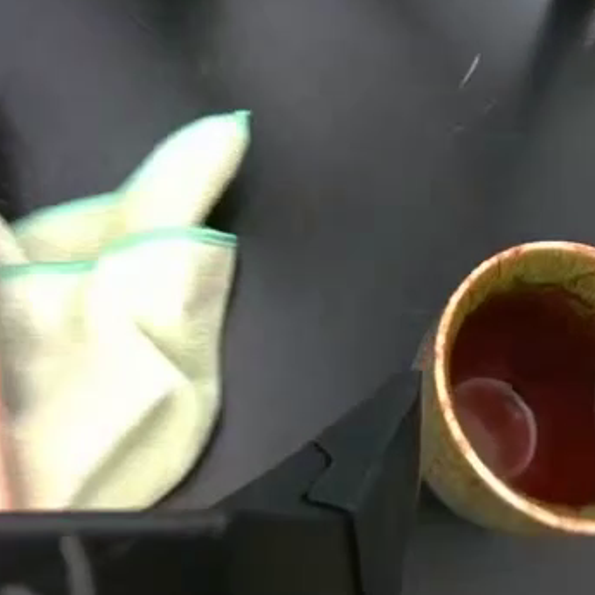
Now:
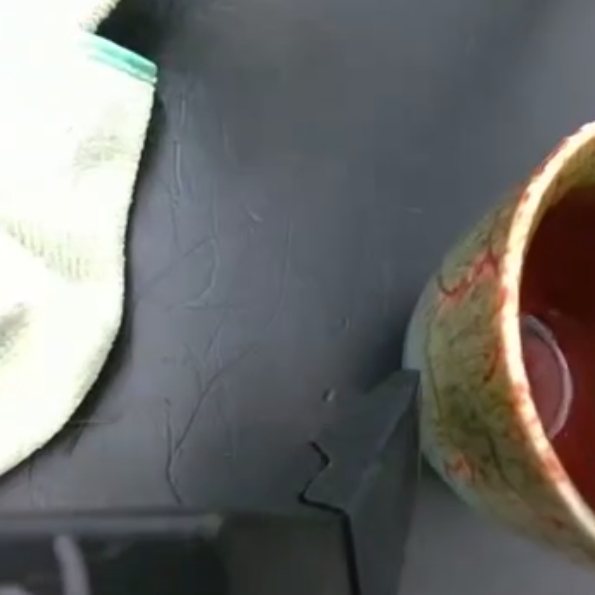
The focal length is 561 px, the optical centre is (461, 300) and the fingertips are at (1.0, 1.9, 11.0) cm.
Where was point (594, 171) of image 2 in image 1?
[500, 284]
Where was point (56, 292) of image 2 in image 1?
[183, 386]
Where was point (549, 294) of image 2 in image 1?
[510, 365]
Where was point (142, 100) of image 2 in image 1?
[228, 260]
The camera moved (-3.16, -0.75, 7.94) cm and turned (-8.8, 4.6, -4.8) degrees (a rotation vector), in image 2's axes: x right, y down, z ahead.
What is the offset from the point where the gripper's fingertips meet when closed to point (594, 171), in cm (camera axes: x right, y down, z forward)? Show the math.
Same point in image 1: (500, 284)
Lens distortion: small
With the camera's turn undone = (500, 284) rotated by (8.8, -4.6, 4.8) degrees = (460, 198)
Shift in x = 460 - 594 = -134 px
Pixels from centre = 460 - 461 = -1 px
Depth = (focal length × move right - pixels from centre × move ahead) / shift = (561 × (-3.16) - (-1) × 7.94) / (-134) = (-1772.76 - (-7.94)) / (-134) = -1764.82 / (-134) = 13.2 cm
Right of the camera = (x - centre x) × depth / focal length = (594 - 461) × 13.2 / 561 = 3.1 cm
Down from the camera = (y - centre y) × depth / focal length = (171 - 300) × 13.2 / 561 = -3.0 cm
From the fingertips = (right, down, depth) - fingertips = (3.1, -3.0, 13.2) - (1.0, 1.9, 11.0) = (2.1, -4.9, 2.2) cm
Is that point where the fingertips would close? no
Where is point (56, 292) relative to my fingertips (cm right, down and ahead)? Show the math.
Same point in image 1: (183, 386)
Lens distortion: small
With the camera's turn undone = (183, 386) rotated by (8.8, -4.6, 4.8) degrees = (124, 275)
Shift in x = 124 - 56 = 68 px
Pixels from centre = 124 - 461 = -337 px
Depth = (focal length × move right - pixels from centre × move ahead) / shift = (561 × (-3.16) - (-337) × 7.94) / 68 = (-1772.76 - (-2675.78)) / 68 = 903.02 / 68 = 13.3 cm
Right of the camera = (x - centre x) × depth / focal length = (56 - 461) × 13.3 / 561 = -9.6 cm
Down from the camera = (y - centre y) × depth / focal length = (292 - 300) × 13.3 / 561 = -0.2 cm
From the fingertips = (right, down, depth) - fingertips = (-9.6, -0.2, 13.3) - (1.0, 1.9, 11.0) = (-10.6, -2.1, 2.3) cm
Is that point where the fingertips would close? no
